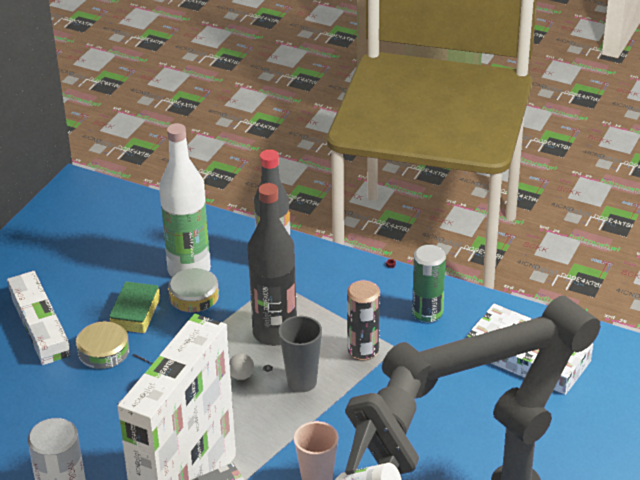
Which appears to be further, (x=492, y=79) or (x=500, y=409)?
(x=492, y=79)

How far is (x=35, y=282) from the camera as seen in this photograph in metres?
2.671

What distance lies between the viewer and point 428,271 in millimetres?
2557

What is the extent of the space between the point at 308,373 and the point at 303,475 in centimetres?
20.1

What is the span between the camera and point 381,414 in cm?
208.7

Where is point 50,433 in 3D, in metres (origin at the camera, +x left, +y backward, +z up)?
(0.399, -2.296, -0.287)

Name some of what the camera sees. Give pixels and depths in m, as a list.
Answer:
- sponge (135, 306): 2.632 m

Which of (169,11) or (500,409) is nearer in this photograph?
(500,409)

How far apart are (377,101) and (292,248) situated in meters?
1.344

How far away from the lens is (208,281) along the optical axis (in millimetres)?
2672

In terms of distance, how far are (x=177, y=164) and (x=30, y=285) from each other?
0.338 metres

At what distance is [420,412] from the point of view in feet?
8.104

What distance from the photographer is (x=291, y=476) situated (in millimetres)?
2369

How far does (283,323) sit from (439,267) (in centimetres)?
28.5

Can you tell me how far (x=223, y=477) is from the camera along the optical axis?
2.151 m

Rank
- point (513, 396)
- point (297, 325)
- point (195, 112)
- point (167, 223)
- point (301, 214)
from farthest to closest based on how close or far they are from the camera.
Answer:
point (195, 112)
point (301, 214)
point (167, 223)
point (297, 325)
point (513, 396)

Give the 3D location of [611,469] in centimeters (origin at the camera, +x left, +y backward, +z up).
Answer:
(-44.6, -237.0, -35.1)

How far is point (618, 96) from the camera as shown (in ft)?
15.067
